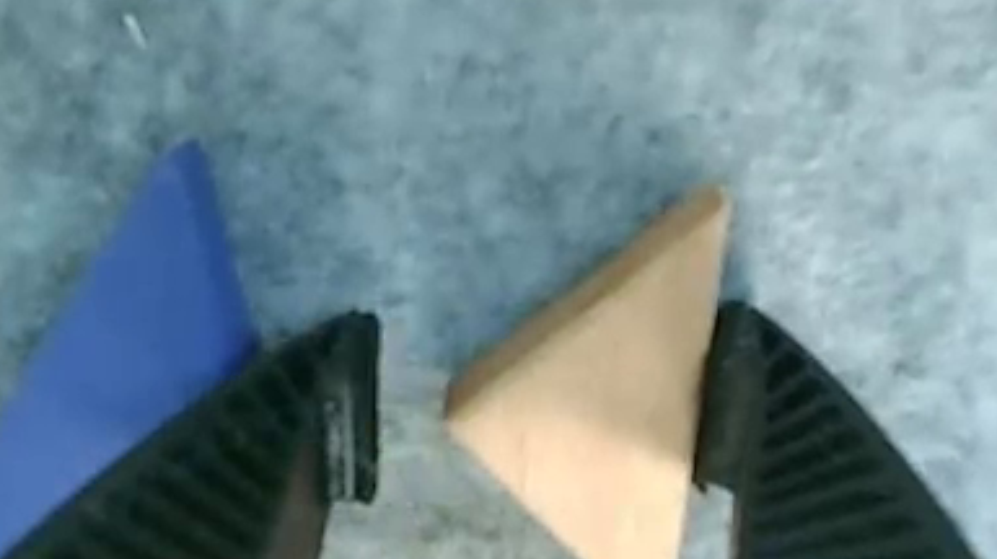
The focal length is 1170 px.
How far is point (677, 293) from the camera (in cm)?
11.2
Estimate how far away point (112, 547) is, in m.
0.088
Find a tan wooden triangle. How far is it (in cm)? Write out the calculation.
Position in the image: (596, 394)
Edge pixels: (460, 377), (698, 411)
Span in pixels = √((698 - 460)² + (411 - 377)²) = 240 px
Actual span ≈ 2.4 cm
Depth = focal length · actual span / span in pixels = 1170 · 2.4 / 240 = 11.7 cm
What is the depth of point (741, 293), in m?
0.117
